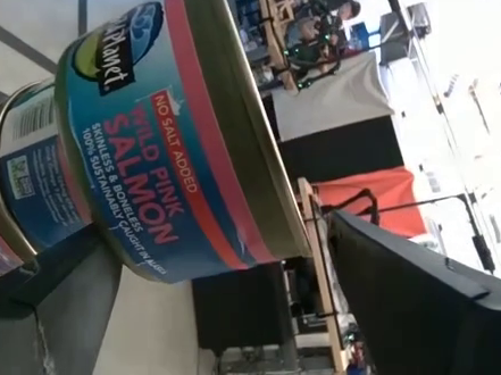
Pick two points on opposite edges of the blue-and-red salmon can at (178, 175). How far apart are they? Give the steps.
Actual size ≈ 7.8 cm
Edge pixels: (122, 13), (213, 274)
Size in the image = √((213 - 122)² + (274 - 13)²) = 276 px
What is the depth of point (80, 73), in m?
0.098
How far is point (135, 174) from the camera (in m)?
0.093
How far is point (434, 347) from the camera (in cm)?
6.6
